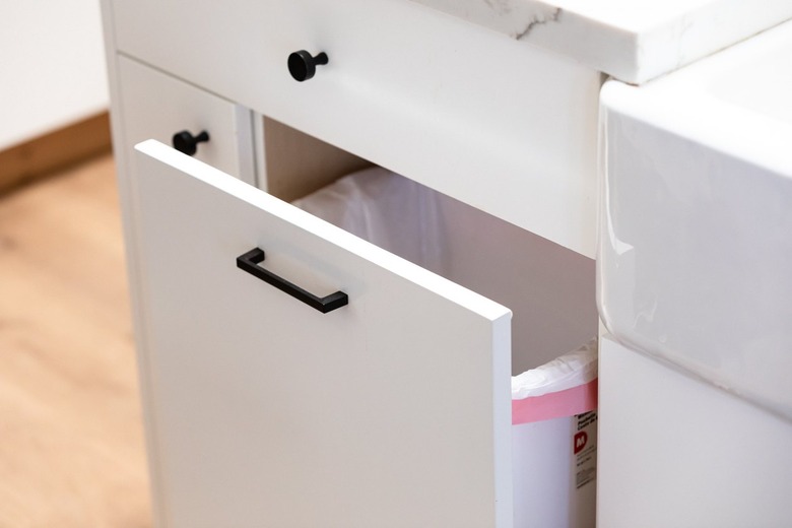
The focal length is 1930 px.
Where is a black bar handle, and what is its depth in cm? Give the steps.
Pixel: (288, 286)
Edge pixels: (237, 257), (344, 306)
Apparent span = sqrt((344 - 237)**2 + (306 - 257)**2) = 118 px
Real span ~ 12.0 cm
Depth = focal length * real span / apparent span = 1930 * 12.0 / 118 = 196.3 cm
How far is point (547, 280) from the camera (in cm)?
255.2
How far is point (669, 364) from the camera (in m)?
1.875
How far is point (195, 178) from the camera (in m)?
2.026
